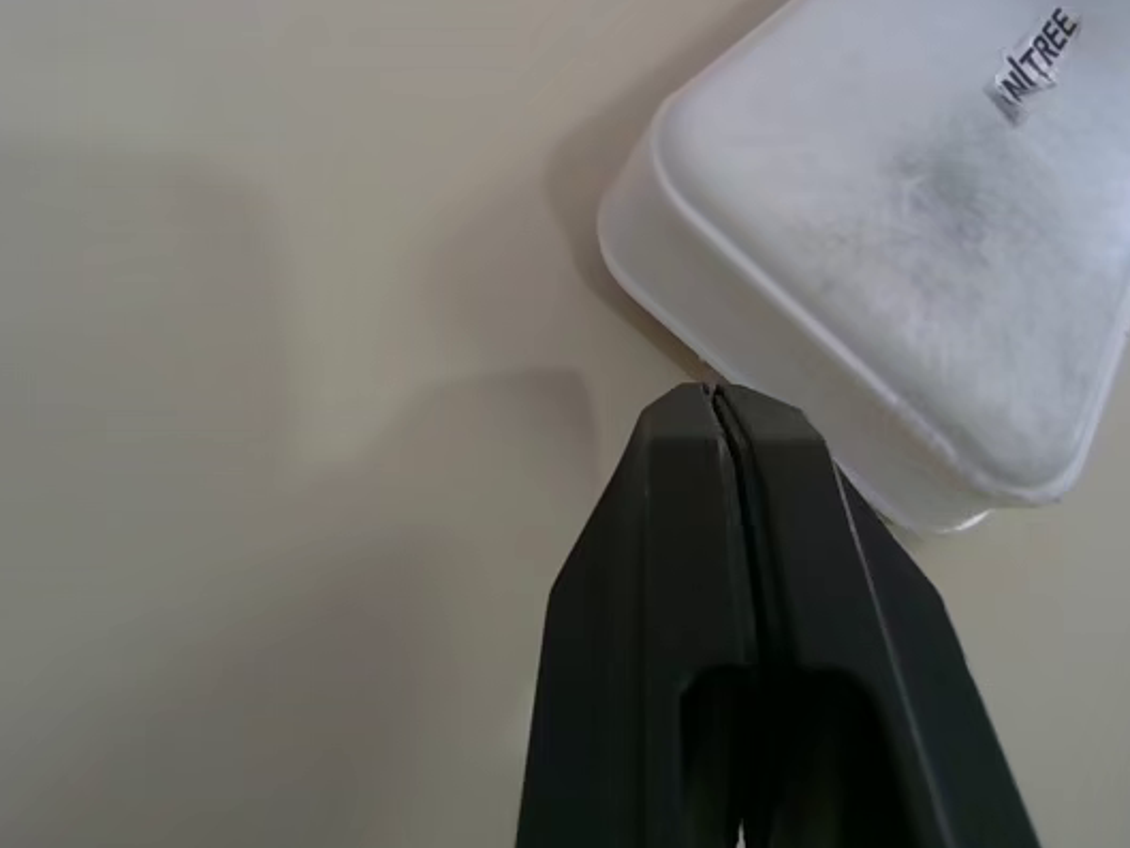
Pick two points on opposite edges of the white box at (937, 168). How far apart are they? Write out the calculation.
Physical size ≈ 7.7 cm
Edge pixels: (770, 22), (1127, 334)
Apparent size = √((1127 − 770)² + (334 − 22)²) = 474 px
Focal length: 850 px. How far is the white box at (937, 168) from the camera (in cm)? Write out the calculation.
Depth = focal length × physical size ÷ apparent size = 850 × 7.7 ÷ 474 = 13.8 cm
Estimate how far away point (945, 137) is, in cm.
13.7
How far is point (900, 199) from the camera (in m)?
0.13
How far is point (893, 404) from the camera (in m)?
0.12
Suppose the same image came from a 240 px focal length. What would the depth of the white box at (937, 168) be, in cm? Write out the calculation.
Depth = focal length × physical size ÷ apparent size = 240 × 7.7 ÷ 474 = 3.9 cm
